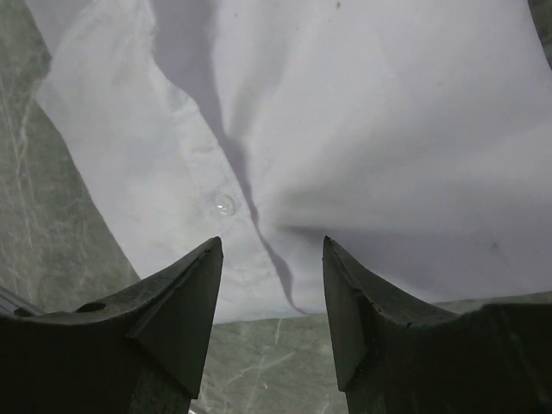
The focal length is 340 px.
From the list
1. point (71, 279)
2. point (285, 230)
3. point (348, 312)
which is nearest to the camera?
point (348, 312)

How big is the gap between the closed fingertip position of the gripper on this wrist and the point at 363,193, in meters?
0.05

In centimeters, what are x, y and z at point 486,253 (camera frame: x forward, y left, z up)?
(14.7, -8.9, -2.1)

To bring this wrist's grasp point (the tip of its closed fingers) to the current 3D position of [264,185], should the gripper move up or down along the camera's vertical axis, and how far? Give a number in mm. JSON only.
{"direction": "up", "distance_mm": 30}

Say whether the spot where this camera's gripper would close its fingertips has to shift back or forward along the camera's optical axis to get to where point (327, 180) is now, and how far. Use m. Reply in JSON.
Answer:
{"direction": "forward", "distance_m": 0.022}

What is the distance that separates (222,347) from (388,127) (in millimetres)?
214

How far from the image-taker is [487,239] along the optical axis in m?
0.14

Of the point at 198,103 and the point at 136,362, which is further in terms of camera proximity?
the point at 198,103

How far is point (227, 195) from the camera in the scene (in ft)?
0.64

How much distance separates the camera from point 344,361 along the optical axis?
0.10 meters

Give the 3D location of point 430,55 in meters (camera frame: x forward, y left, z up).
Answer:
(0.131, -0.058, 0.059)

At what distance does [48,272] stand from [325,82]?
451 millimetres

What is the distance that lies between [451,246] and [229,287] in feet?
0.44

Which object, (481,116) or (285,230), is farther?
(285,230)

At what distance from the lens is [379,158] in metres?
0.16

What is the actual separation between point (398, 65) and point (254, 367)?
0.747 ft

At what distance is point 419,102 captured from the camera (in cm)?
14.1

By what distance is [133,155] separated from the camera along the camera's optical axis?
0.23 meters

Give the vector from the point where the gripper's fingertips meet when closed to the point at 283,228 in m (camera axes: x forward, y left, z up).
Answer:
(0.044, -0.006, 0.006)

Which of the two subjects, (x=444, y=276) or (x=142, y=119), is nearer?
(x=444, y=276)

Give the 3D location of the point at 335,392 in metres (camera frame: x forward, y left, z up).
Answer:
(0.219, -0.034, -0.122)

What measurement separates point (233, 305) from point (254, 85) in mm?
143

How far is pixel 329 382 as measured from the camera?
21.9 centimetres

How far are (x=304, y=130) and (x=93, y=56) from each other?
6.01 inches

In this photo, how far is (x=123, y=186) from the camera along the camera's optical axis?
0.793 feet

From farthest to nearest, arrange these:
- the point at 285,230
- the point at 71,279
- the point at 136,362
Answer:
the point at 71,279 > the point at 285,230 > the point at 136,362

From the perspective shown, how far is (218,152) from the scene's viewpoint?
18.2 cm
